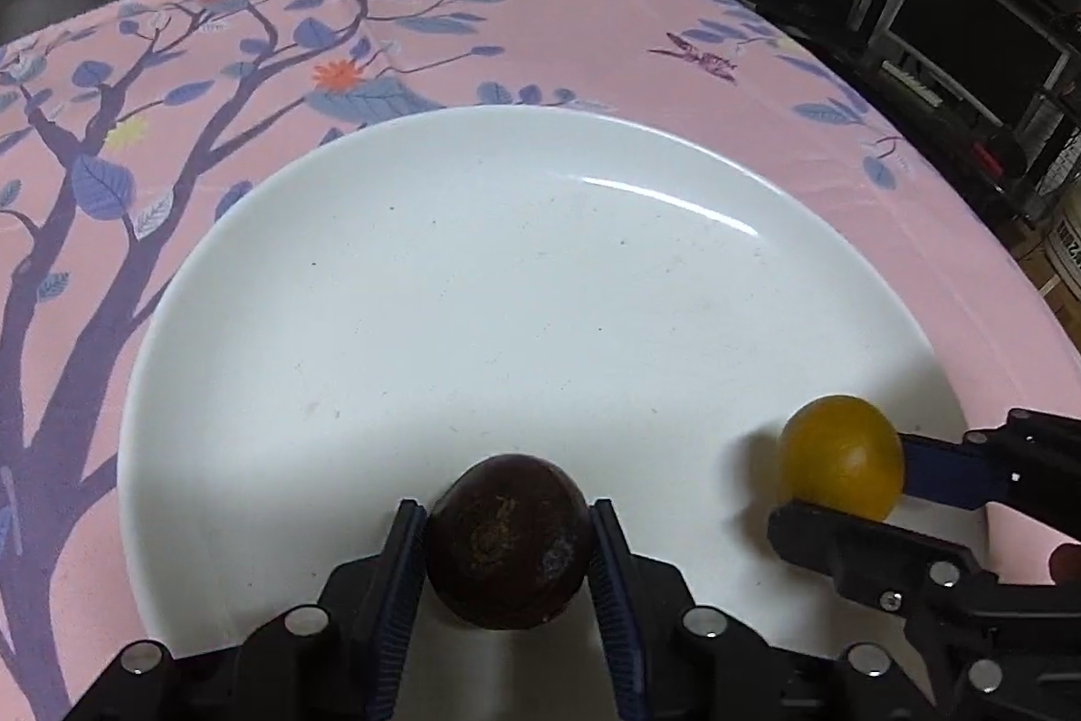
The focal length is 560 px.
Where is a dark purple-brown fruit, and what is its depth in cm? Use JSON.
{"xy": [510, 551], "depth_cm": 10.5}
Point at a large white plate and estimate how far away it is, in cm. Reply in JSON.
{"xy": [512, 293], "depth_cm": 17.9}
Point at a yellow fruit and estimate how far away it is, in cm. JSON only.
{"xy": [840, 457], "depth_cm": 11.8}
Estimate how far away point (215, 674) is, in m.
0.070
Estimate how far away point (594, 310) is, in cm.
18.2
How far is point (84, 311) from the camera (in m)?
0.152
